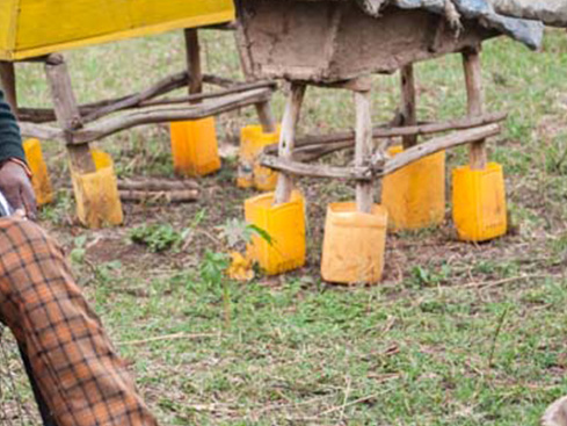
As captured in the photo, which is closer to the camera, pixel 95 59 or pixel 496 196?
pixel 496 196

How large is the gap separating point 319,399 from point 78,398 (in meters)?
1.36

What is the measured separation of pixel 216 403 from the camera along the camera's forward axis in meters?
4.26

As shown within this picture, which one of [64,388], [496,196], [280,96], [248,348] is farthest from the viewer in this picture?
[280,96]

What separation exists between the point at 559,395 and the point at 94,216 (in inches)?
83.8

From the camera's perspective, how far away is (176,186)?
20.5 ft

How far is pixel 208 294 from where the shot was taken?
16.7ft

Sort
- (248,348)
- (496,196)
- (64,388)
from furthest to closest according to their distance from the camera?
(496,196)
(248,348)
(64,388)

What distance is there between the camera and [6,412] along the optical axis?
4.26 meters

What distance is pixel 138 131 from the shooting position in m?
7.04

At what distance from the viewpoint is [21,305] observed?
3025 mm

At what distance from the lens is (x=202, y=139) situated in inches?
254

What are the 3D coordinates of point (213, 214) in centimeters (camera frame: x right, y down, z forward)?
(-26, 0, 601)

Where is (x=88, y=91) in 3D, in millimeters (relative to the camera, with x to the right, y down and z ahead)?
(-927, -580, 7697)

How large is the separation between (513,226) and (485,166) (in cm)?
27

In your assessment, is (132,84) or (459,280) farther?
(132,84)

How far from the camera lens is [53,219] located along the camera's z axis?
5934 mm

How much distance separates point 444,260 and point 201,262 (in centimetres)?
80

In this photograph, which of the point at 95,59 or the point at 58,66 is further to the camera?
the point at 95,59

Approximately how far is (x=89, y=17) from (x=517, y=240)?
66.1 inches

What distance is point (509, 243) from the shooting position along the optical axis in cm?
556

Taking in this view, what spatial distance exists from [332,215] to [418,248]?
1.72 ft

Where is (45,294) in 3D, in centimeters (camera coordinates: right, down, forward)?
(-44, 15, 303)
